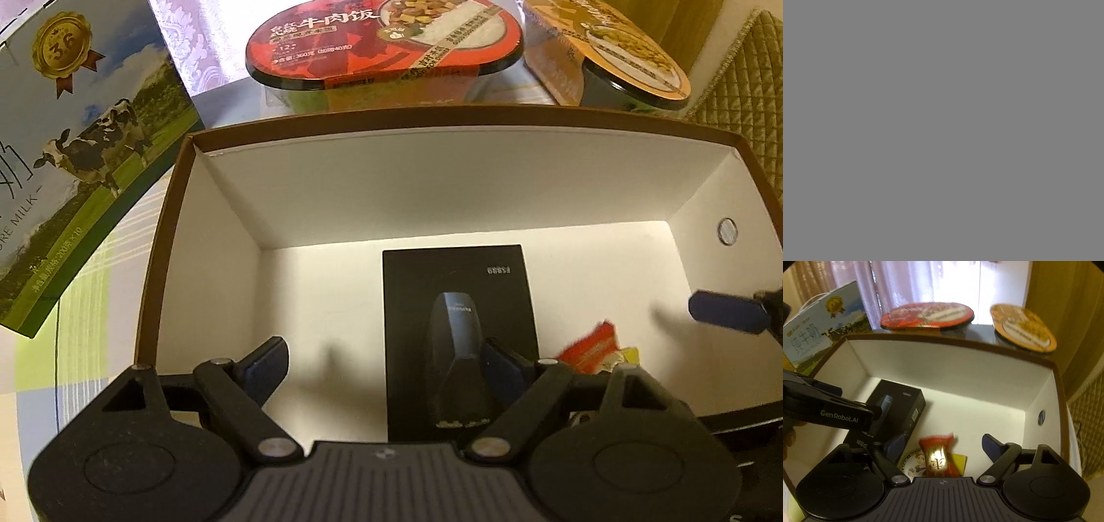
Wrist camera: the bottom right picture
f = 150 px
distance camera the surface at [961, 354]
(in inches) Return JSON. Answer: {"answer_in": 7.2}
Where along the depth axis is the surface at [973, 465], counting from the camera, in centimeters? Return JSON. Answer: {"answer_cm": 19.7}
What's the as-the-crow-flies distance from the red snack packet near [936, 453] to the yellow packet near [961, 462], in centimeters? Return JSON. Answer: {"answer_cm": 3.7}
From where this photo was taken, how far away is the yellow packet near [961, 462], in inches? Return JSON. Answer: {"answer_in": 7.7}
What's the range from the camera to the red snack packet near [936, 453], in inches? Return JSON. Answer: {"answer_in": 7.4}
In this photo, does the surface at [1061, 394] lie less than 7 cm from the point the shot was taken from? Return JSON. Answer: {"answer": false}
